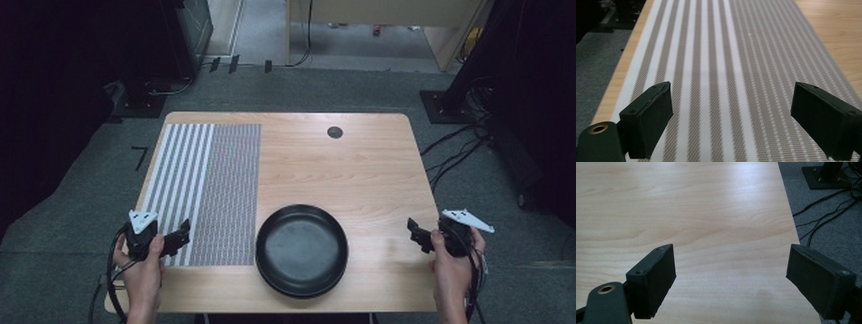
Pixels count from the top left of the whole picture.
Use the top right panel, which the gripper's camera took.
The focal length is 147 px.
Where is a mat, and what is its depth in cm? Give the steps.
Location: (721, 67)
Endpoints: (624, 81), (847, 81)
Apparent size = 847 − 624 = 223 px
Physical size ≈ 29.9 cm
Distance = focal length × physical size / apparent size = 147 × 29.9 / 223 = 19.7 cm
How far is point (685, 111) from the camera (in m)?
0.163
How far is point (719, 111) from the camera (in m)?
0.166
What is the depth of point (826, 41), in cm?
25.3
